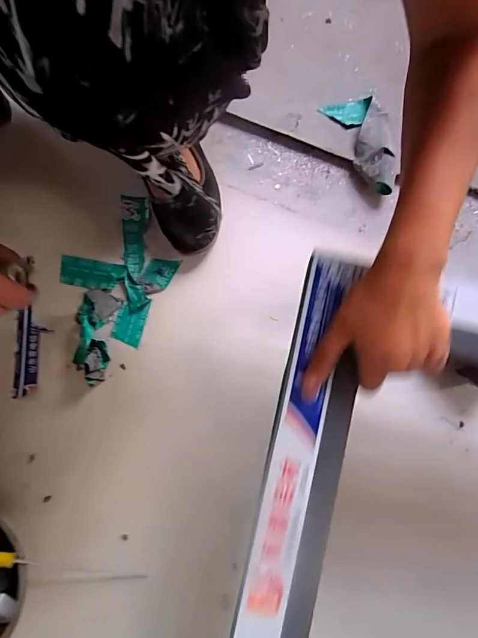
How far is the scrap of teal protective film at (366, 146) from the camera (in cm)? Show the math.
Endpoints: (334, 103), (391, 193)
Actual span ~ 15.9 cm
Apparent span = sqrt((391 - 334)**2 + (193 - 103)**2) = 107 px
Focal length ~ 400 px
Depth = focal length * actual span / apparent span = 400 * 15.9 / 107 = 59.4 cm
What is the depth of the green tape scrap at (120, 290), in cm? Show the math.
Endpoints: (74, 365), (179, 260)
Actual span ~ 20.3 cm
Apparent span = sqrt((179 - 74)**2 + (365 - 260)**2) = 148 px
Depth = focal length * actual span / apparent span = 400 * 20.3 / 148 = 54.9 cm
